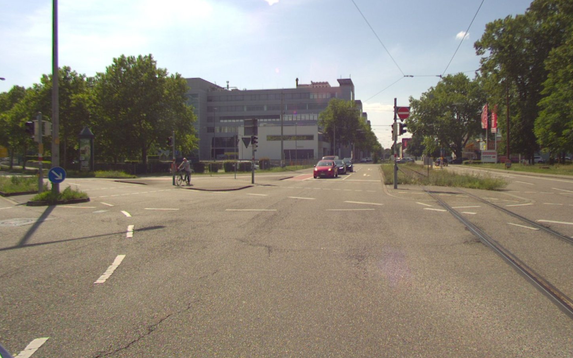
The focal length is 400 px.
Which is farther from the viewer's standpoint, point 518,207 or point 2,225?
point 518,207

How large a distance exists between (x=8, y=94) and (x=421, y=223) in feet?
276

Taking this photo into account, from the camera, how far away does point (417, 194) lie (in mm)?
16080

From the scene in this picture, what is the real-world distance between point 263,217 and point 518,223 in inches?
236

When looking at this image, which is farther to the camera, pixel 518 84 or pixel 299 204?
pixel 518 84

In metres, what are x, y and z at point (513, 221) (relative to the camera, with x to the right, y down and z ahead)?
(5.21, 0.96, 8.87)

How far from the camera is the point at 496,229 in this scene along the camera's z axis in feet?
26.6

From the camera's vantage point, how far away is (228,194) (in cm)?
1906

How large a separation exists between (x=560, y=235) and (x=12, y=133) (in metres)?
67.0

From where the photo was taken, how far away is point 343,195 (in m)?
16.8

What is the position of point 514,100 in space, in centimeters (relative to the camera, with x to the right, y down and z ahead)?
(3226, -1076, 5366)

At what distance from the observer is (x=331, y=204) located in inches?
519

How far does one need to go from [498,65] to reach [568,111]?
2053 centimetres

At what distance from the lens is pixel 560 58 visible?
3479 centimetres

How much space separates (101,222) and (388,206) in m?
7.98

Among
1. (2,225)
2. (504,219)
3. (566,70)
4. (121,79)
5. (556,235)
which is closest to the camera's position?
(556,235)

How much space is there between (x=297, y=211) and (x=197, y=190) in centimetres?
1206

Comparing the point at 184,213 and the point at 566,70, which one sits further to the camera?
the point at 566,70

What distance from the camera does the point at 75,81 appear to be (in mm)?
50786

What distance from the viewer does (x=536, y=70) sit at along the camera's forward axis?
1996 inches

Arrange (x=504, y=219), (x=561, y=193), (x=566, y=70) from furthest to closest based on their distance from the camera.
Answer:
(x=566, y=70)
(x=561, y=193)
(x=504, y=219)

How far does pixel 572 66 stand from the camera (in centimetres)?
3645

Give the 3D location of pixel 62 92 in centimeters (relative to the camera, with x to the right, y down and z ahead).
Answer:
(-2662, -1010, 4863)
